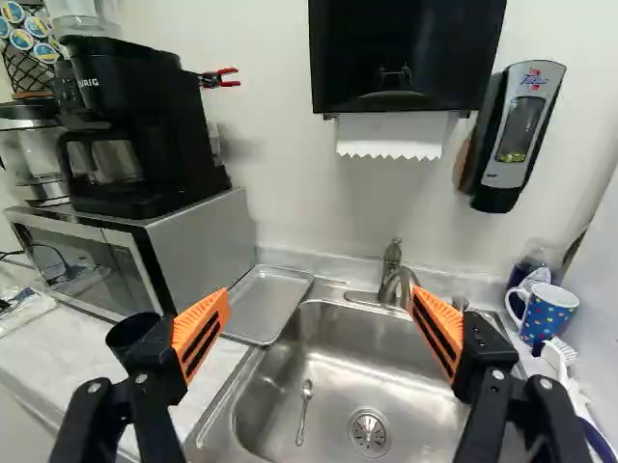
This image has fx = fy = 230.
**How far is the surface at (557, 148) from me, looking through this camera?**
0.488 m

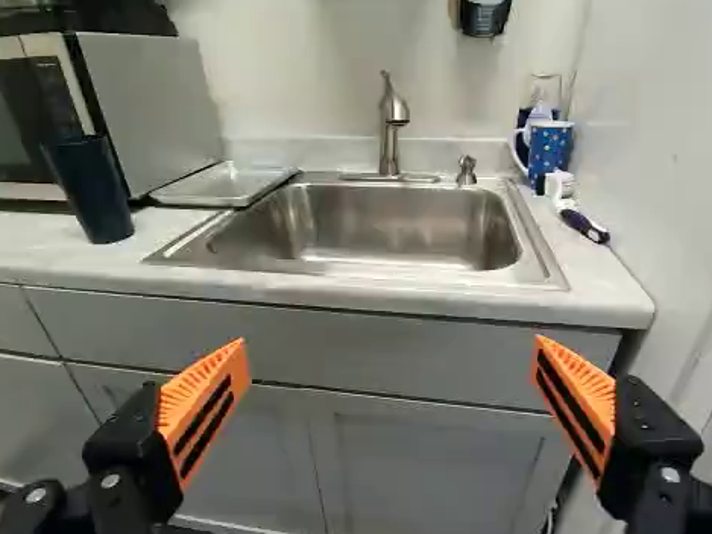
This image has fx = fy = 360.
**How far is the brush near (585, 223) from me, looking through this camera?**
0.568 m

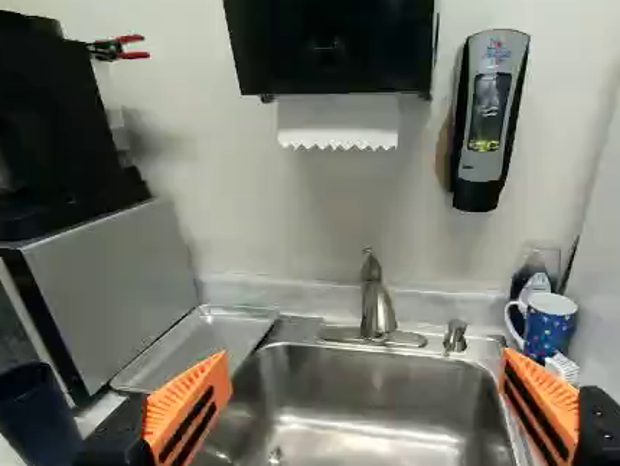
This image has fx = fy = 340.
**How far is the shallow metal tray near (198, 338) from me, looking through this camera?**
0.852 m

